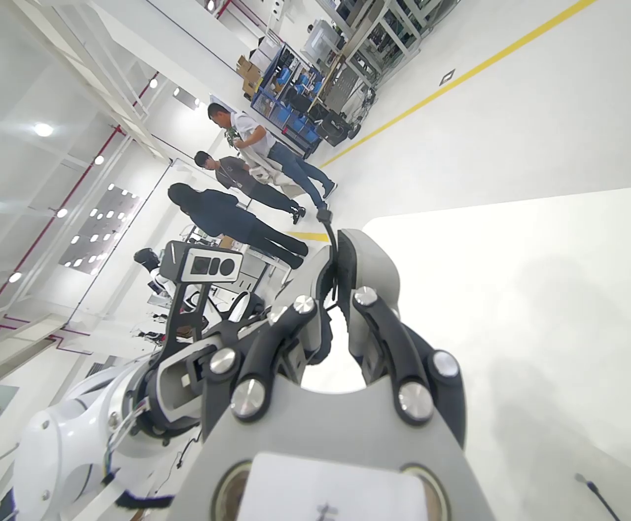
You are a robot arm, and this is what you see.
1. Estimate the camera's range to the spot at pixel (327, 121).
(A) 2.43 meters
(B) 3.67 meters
(B) 3.67 meters
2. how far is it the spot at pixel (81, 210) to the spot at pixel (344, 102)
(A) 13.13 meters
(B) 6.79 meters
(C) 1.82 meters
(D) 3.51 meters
(B) 6.79 meters
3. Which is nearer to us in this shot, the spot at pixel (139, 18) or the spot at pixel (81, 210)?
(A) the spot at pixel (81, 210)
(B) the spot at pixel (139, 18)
(B) the spot at pixel (139, 18)
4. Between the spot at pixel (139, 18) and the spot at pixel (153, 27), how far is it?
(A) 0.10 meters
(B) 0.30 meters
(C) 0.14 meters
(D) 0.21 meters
(D) 0.21 meters
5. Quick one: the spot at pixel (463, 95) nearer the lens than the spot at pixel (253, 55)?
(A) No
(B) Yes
(B) Yes
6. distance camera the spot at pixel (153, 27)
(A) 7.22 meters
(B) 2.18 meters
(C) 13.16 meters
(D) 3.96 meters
(D) 3.96 meters
